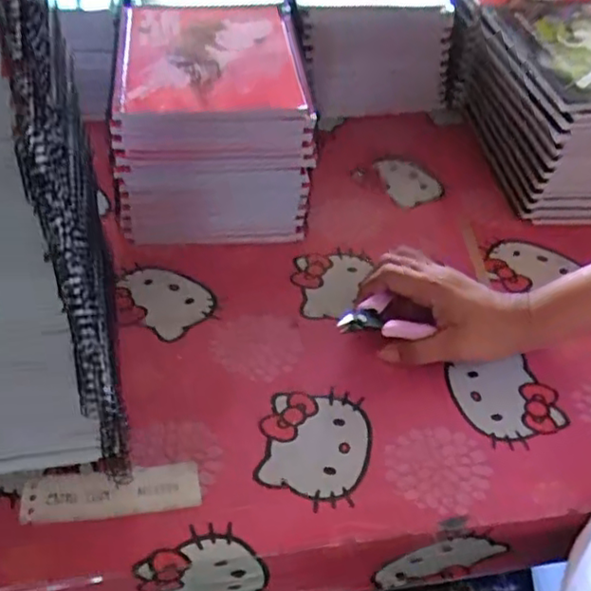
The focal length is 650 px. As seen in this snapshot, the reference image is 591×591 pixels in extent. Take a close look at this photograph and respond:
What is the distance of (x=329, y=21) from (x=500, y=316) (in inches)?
15.21

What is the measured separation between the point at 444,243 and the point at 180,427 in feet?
1.039

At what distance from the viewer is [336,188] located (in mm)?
624

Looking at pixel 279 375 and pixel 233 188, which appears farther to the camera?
pixel 233 188

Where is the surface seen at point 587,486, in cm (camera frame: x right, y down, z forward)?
(18.7, 12.3, 41.8)

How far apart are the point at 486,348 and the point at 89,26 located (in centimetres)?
45.2

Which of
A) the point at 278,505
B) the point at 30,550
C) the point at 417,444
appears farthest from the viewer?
the point at 417,444

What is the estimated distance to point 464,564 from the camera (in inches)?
16.81

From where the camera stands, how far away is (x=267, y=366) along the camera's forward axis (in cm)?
46.8

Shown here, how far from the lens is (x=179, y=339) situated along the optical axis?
0.480 metres

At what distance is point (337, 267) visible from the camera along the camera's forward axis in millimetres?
550

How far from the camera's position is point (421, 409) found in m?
0.453

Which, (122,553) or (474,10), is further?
(474,10)

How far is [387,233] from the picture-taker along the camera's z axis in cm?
59.1

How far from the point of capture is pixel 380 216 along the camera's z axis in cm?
60.7

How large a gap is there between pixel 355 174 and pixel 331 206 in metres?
0.058

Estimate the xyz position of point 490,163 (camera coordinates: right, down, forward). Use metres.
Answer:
(0.200, -0.135, 0.683)

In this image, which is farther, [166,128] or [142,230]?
[142,230]

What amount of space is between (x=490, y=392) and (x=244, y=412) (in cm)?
17.8

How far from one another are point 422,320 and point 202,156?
8.37 inches

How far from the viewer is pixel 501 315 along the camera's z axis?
0.462 m

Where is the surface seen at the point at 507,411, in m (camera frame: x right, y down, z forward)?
(0.149, 0.081, 0.457)

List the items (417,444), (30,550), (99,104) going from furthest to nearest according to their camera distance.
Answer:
(99,104) → (417,444) → (30,550)
